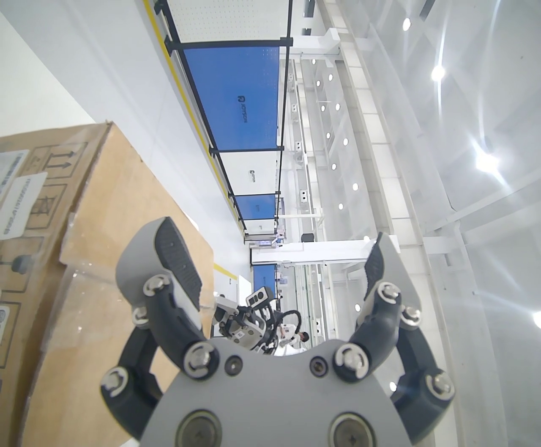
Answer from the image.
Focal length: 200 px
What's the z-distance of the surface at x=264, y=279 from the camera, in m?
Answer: 6.35
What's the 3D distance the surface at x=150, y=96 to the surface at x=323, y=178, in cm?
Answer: 572
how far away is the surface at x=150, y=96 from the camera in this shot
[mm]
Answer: 1515
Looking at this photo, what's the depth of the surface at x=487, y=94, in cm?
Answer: 250
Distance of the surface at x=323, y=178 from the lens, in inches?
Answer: 261
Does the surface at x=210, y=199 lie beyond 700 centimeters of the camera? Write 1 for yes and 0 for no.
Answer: 0
